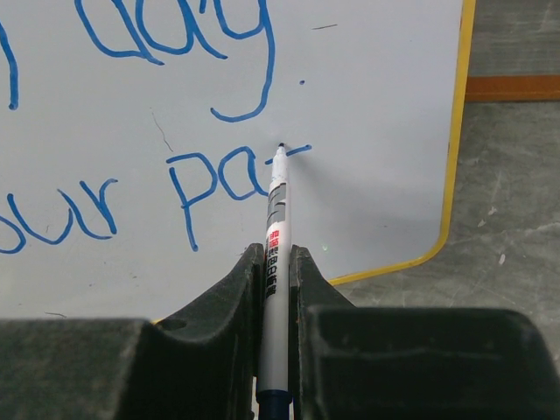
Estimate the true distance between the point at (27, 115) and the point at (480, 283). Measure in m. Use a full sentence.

Between the point at (27, 115) and the point at (480, 283), the distance is 0.311 m.

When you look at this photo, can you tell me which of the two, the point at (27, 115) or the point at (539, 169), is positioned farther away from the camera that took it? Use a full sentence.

Comparing how far the point at (27, 115) and the point at (539, 169) are from the camera, the farther is the point at (539, 169).

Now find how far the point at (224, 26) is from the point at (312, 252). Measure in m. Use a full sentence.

The Euclidean distance from the point at (312, 252) to the point at (224, 26) measures 0.145 m.

